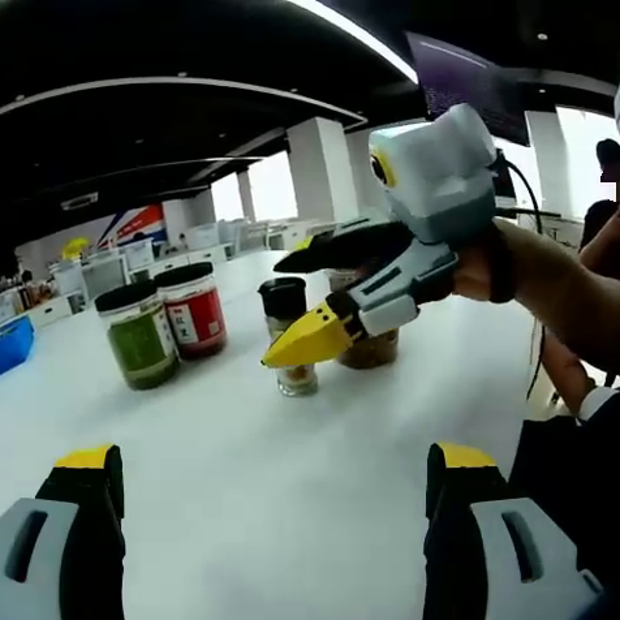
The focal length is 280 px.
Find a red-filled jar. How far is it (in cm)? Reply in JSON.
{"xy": [188, 292], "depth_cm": 33.8}
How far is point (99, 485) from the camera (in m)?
0.060
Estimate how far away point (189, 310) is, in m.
0.344
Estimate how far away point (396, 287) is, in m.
0.138
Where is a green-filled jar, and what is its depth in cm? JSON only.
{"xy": [132, 313], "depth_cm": 28.3}
